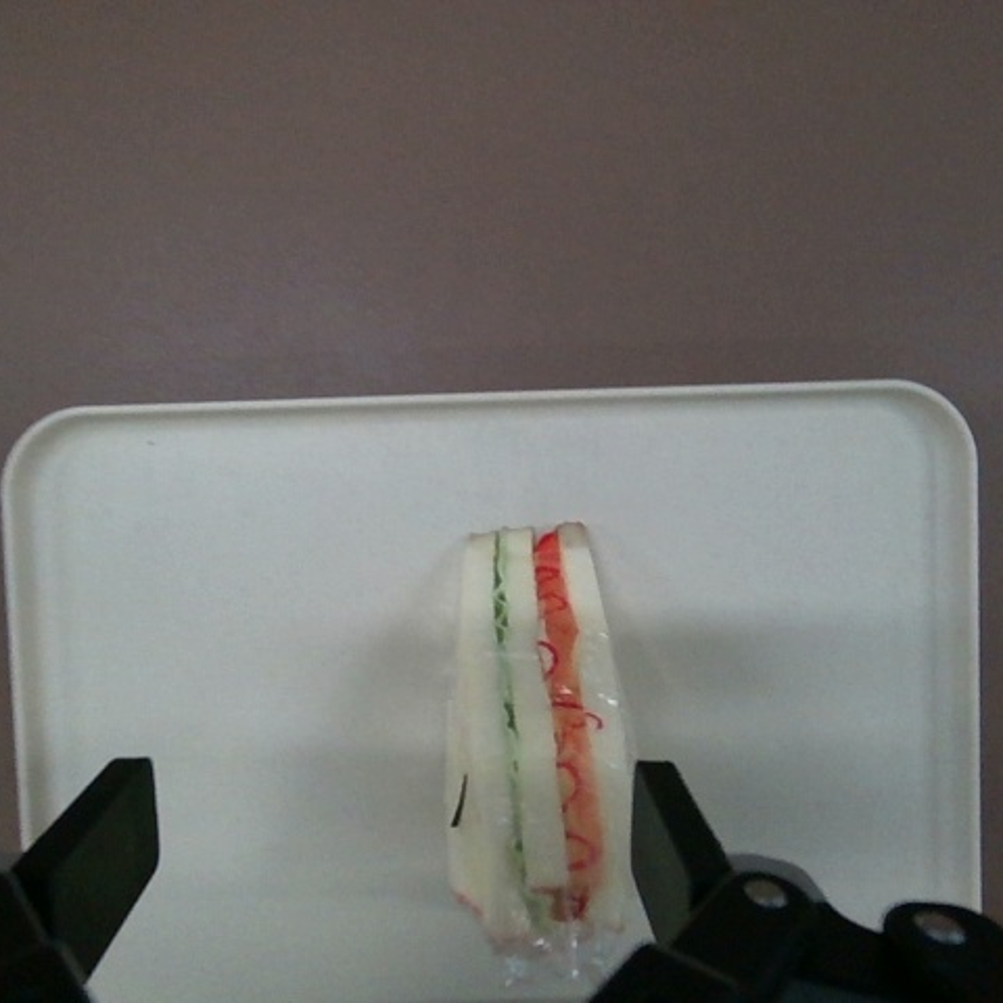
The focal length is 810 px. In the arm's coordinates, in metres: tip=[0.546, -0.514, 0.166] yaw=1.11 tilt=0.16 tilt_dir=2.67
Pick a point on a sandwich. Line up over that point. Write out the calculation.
Sandwich: at (540, 742)
Going straight down, the gripper lands at: (428, 640)
Gap right in the image ≈ 0.038 m
Gap up in the image ≈ -0.022 m
Image right, in the arm's axes = (cos(yaw), sin(yaw)) = (cos(1.11), sin(1.11)) = (0.445, 0.896)
Image up, in the arm's axes = (-sin(yaw), cos(yaw)) = (-0.896, 0.445)
Move = gap right · image right + gap up · image up = 0.038 · (0.445, 0.896) + (-0.022) · (-0.896, 0.445) = (0.037, 0.024) m
Goal = tip + move = (0.546, -0.514) + (0.037, 0.024) = (0.583, -0.490) m
Distance to move = √(0.037² + 0.024²) = 0.044 m
Lined up before moving (within 0.02 m)? 0.044 ≥ 0.02, so no
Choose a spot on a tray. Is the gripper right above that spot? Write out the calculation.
Tray: at (205, 604)
Going straight down, the gripper lands at: (428, 640)
Gap right in the image ≈ -0.089 m
Gap up in the image ≈ 0.016 m
Image right, in the arm's axes = (cos(yaw), sin(yaw)) = (cos(1.11), sin(1.11)) = (0.445, 0.896)
Image up, in the arm's axes = (-sin(yaw), cos(yaw)) = (-0.896, 0.445)
Move = gap right · image right + gap up · image up = -0.089 · (0.445, 0.896) + 0.016 · (-0.896, 0.445) = (-0.054, -0.073) m
Goal = tip + move = (0.546, -0.514) + (-0.054, -0.073) = (0.492, -0.587) m
Distance to move = √((-0.054)² + (-0.073)²) = 0.091 m
Lined up (within 0.02 m)? 0.091 ≥ 0.02, so no
